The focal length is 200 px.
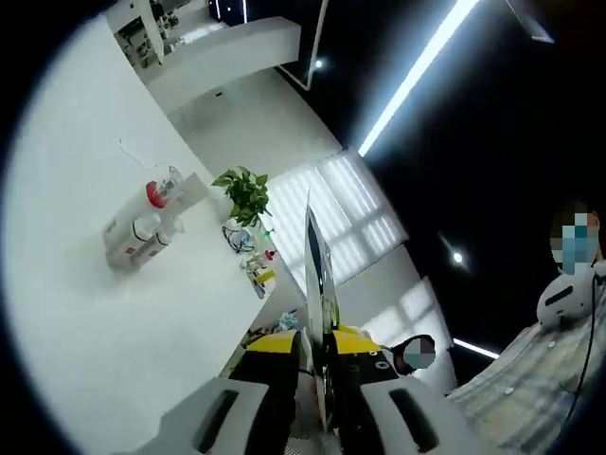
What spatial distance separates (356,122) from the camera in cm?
257.8

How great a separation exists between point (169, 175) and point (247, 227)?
3.698ft

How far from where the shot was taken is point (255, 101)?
8.900 ft

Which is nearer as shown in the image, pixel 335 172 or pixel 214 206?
pixel 214 206

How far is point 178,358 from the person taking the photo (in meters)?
0.226

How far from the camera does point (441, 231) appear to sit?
2.427 meters

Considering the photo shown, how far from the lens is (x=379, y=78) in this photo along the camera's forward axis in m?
1.713

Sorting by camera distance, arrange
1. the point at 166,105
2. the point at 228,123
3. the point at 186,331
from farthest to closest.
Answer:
the point at 228,123
the point at 166,105
the point at 186,331

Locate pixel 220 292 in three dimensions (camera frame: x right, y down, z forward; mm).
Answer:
(-290, 163, 569)

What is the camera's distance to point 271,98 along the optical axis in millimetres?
2781

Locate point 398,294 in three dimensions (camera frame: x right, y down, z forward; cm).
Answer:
(130.8, 82.2, 278.9)

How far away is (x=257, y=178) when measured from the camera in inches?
46.99

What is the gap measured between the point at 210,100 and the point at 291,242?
2.892m

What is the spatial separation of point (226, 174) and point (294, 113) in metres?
2.410

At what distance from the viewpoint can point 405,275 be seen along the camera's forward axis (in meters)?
2.845

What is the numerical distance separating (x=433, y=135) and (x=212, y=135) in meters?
3.060

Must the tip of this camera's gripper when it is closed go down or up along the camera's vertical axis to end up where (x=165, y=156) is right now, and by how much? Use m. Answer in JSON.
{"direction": "up", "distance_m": 0.378}

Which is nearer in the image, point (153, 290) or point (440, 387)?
point (153, 290)

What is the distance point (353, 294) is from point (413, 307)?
1117 mm

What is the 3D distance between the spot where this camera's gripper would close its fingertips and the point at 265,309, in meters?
2.536

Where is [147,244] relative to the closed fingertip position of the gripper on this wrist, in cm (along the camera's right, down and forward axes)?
(-25.8, -4.5, 11.2)

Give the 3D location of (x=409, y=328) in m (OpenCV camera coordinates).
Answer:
(1.582, 1.434, 2.770)

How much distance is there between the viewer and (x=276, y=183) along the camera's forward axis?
2.648 m

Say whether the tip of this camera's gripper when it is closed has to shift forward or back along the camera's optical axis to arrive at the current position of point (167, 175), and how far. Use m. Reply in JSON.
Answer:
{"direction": "forward", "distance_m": 0.082}

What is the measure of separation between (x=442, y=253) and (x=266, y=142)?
3.149m

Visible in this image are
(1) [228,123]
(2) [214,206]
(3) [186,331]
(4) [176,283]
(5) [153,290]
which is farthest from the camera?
(1) [228,123]

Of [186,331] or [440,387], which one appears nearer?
[186,331]
